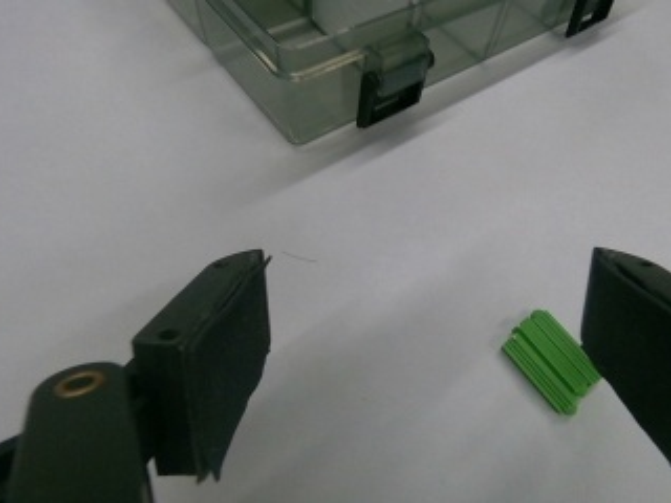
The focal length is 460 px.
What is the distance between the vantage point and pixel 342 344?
13.0 cm

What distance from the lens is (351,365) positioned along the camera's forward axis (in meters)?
0.127

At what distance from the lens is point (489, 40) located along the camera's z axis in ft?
0.590

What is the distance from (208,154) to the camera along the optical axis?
0.537 ft

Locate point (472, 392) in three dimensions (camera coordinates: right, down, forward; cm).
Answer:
(3.8, 3.9, 12.3)

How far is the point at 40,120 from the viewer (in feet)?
0.556

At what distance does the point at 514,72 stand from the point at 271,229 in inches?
5.07

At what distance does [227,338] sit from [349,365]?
0.184 feet

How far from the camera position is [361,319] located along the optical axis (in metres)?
0.134

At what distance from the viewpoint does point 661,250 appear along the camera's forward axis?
14.8 cm

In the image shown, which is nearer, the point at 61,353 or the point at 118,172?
the point at 61,353

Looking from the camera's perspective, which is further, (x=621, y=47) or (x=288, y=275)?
(x=621, y=47)

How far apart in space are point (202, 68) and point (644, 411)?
0.184 m

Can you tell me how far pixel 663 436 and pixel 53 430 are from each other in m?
0.089

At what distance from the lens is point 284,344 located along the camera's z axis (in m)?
0.130

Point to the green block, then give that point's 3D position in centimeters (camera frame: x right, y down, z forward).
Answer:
(552, 363), at (6.1, 3.2, 12.3)

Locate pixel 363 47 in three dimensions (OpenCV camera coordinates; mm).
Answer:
(9, -62, 138)

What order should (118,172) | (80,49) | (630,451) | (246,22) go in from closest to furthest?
(630,451) → (246,22) → (118,172) → (80,49)
